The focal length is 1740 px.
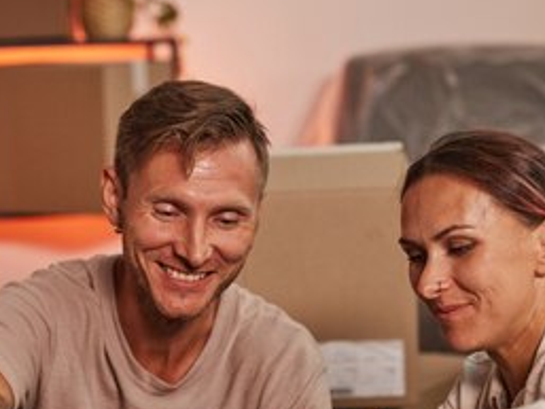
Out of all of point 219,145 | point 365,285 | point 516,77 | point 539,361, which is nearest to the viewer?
point 539,361

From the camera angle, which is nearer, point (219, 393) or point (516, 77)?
point (219, 393)

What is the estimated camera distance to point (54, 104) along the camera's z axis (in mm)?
4693

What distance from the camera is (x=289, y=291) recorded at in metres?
2.80

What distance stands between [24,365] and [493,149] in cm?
64

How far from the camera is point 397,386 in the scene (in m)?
2.89

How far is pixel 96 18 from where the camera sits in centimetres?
498

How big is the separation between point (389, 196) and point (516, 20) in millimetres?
2502

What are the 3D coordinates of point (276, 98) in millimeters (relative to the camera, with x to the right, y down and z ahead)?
(12, -314, 5201)

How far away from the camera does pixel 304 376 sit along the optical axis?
202cm

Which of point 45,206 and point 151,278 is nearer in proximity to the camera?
point 151,278

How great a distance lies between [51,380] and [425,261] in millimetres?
559

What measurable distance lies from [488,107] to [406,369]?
6.01ft

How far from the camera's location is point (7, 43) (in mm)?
4924

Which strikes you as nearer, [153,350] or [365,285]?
[153,350]

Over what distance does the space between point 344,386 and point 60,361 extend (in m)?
0.96

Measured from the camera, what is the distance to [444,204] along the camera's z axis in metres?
1.60

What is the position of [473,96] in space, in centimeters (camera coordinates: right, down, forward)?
(53, -28, 464)

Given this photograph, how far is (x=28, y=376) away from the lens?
6.44 ft

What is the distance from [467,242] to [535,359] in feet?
0.40

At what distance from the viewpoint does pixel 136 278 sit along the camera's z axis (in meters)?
2.00

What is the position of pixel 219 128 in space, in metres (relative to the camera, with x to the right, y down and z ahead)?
(-0.06, -0.08, 1.94)

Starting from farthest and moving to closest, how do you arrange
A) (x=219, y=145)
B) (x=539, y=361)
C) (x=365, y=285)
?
(x=365, y=285)
(x=219, y=145)
(x=539, y=361)
